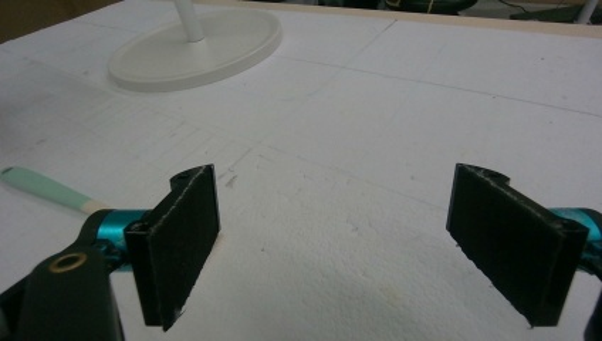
the spot at pixel x=473, y=301 distance to camera	0.127 meters
further back: the spot at pixel x=440, y=250 or the spot at pixel x=303, y=34	the spot at pixel x=303, y=34
distance camera to the spot at pixel x=267, y=280	0.148 meters
distance the spot at pixel x=54, y=101 to the spot at pixel x=473, y=301	0.404 meters
the spot at pixel x=54, y=101 depth from viewpoint	0.322 meters
